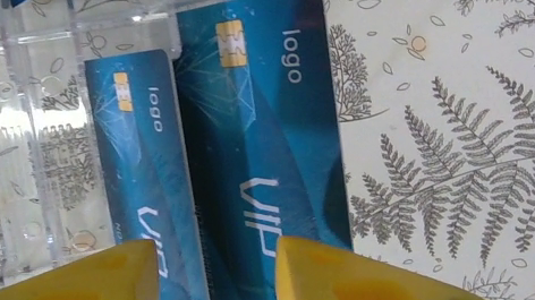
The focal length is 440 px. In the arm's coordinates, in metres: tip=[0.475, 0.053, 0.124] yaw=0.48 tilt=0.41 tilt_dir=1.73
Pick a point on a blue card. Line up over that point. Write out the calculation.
Blue card: at (143, 181)
Where the gripper would land: (207, 231)
Offset right in the picture ≈ -0.015 m
Offset up in the picture ≈ 0.010 m
Picture right, in the arm's axes = (cos(yaw), sin(yaw)) = (cos(0.48), sin(0.48)) = (0.887, 0.462)
Picture up, in the arm's axes = (-sin(yaw), cos(yaw)) = (-0.462, 0.887)
Move = offset right × picture right + offset up × picture up = -0.015 × (0.887, 0.462) + 0.010 × (-0.462, 0.887) = (-0.018, 0.002) m
Goal = tip + move = (0.475, 0.053) + (-0.018, 0.002) = (0.457, 0.055) m
Length of the move = √((-0.018)² + 0.002²) = 0.018 m
Already lined up (within 0.02 m)? 0.018 < 0.02, so yes
